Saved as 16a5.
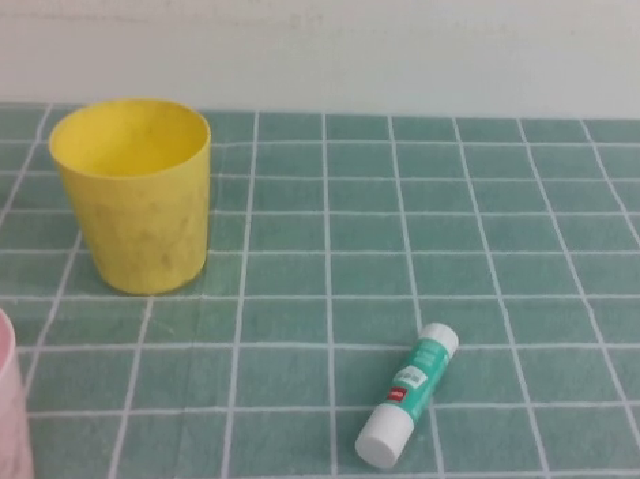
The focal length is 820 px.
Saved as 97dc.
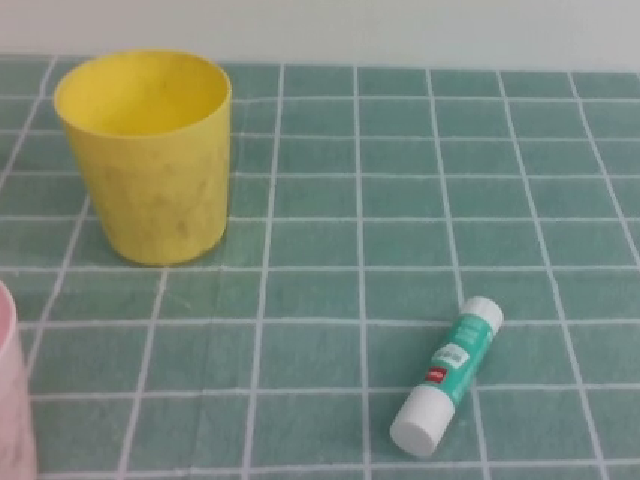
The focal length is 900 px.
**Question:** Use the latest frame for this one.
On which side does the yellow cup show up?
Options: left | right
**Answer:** left

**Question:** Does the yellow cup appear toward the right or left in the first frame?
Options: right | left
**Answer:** left

